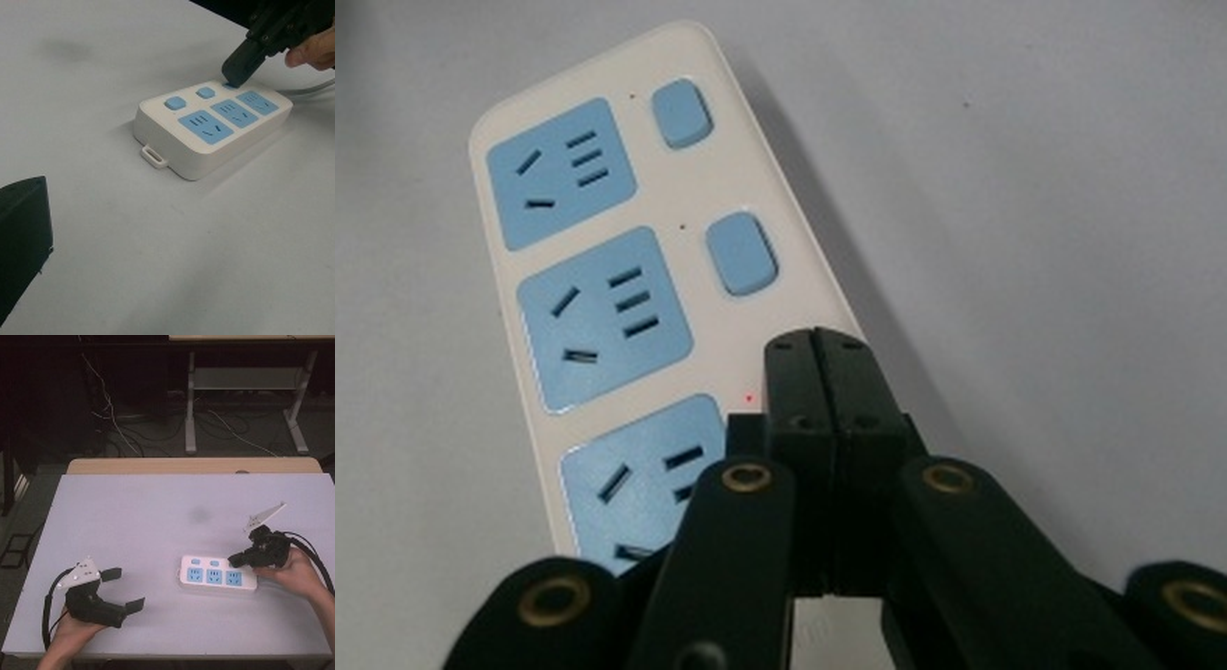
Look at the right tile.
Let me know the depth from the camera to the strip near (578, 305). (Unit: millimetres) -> I'd say 130 mm.
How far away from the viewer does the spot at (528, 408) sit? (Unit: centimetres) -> That's 12.4 cm.
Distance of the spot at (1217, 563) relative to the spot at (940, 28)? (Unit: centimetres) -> About 14.8 cm.
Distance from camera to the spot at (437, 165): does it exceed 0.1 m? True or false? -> True.
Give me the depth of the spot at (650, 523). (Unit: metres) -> Around 0.111 m.
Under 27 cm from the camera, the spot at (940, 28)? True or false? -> True.
